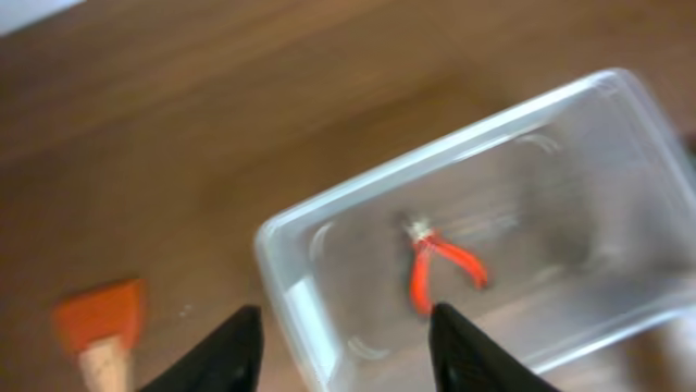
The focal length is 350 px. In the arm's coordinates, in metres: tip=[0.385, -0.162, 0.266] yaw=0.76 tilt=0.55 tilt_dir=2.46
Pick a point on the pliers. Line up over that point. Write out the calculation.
Pliers: at (429, 243)
Spot straight below the gripper: (367, 253)
Error right in the picture ≈ 0.063 m
Error up in the picture ≈ 0.012 m
Picture right, in the arm's axes = (cos(yaw), sin(yaw)) = (cos(0.76), sin(0.76)) = (0.725, 0.689)
Picture up, in the arm's axes = (-sin(yaw), cos(yaw)) = (-0.689, 0.725)
Move = error right × picture right + error up × picture up = 0.063 × (0.725, 0.689) + 0.012 × (-0.689, 0.725) = (0.037, 0.052) m
Goal = tip + move = (0.385, -0.162) + (0.037, 0.052) = (0.422, -0.110) m
Distance to move = √(0.037² + 0.052²) = 0.064 m
Lined up before moving (within 0.02 m)? 0.064 ≥ 0.02, so no
